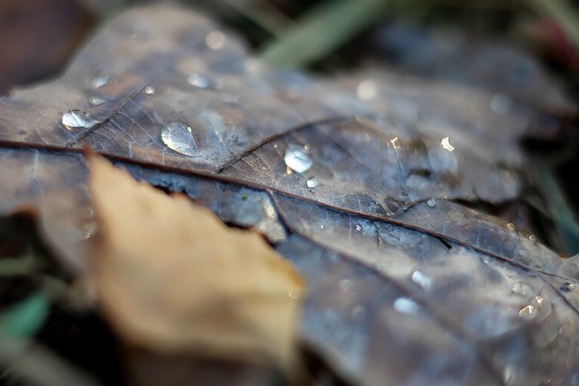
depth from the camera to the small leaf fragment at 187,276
8.4 centimeters

